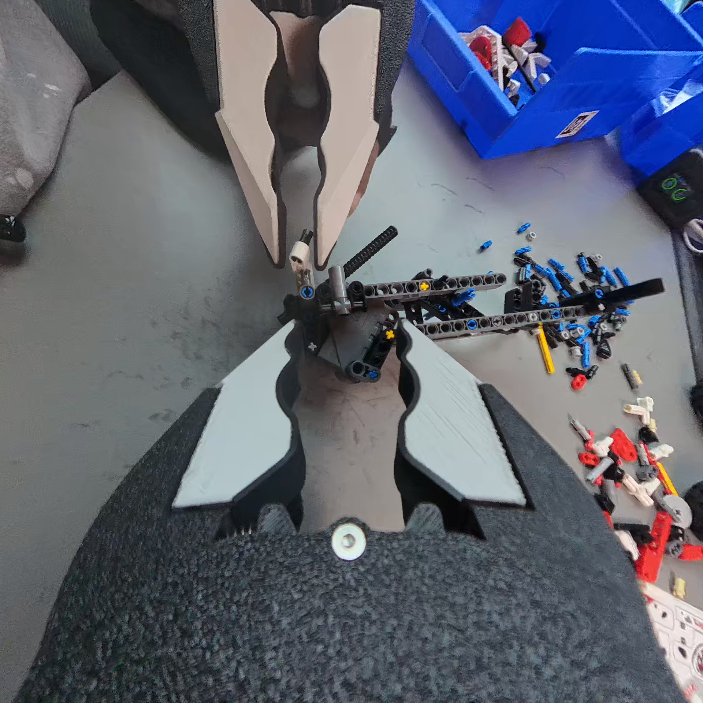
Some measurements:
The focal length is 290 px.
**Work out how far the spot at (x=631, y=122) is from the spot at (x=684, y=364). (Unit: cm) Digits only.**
34.1

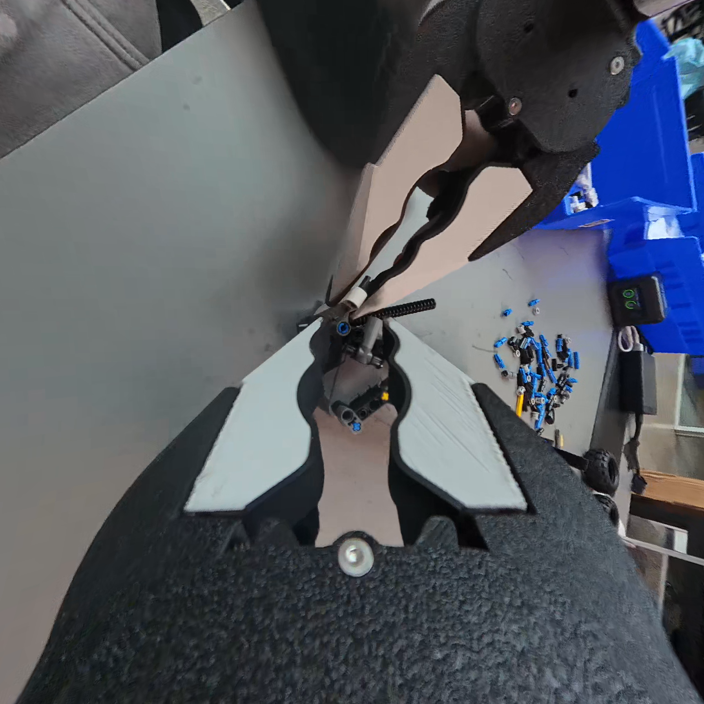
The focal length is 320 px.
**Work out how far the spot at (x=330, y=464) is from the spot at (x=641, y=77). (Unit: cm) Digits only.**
67.3

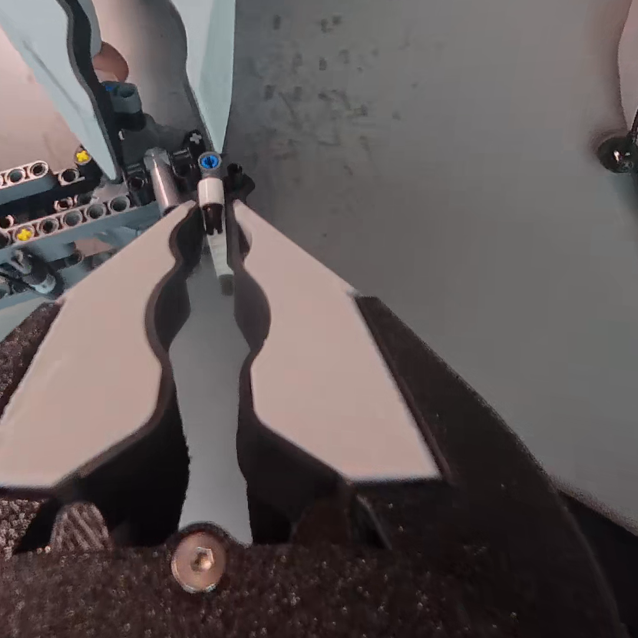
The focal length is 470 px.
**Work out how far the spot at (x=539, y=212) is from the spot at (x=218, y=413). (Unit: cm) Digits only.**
15.4

